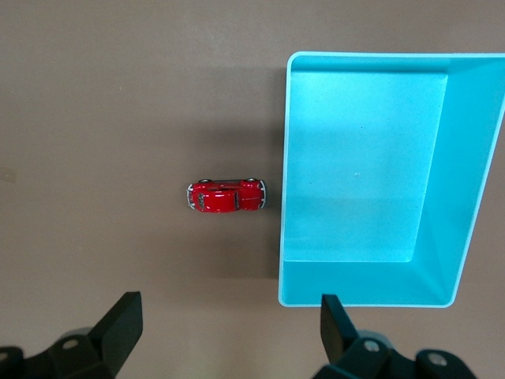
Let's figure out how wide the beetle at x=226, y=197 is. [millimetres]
49 millimetres

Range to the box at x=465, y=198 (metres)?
0.386 metres

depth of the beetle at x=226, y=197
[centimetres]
42.8 centimetres

